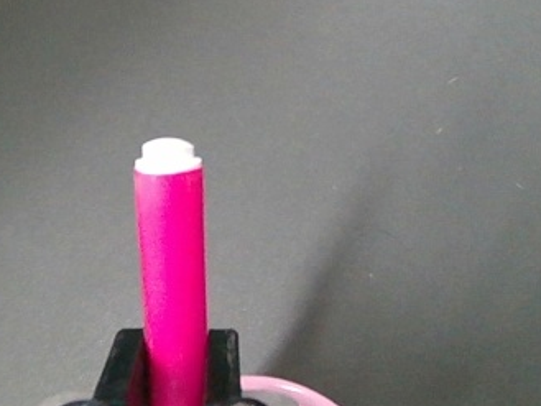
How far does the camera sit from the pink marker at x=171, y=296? 14.8 centimetres
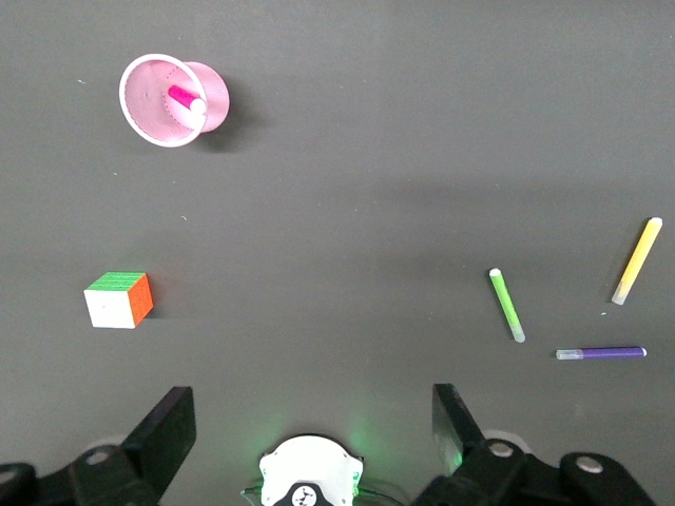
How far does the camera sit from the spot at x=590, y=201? 53.6 centimetres
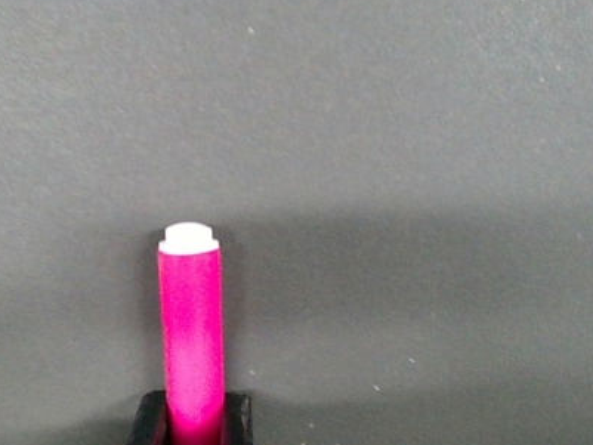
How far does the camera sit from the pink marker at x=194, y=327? 13.9 centimetres
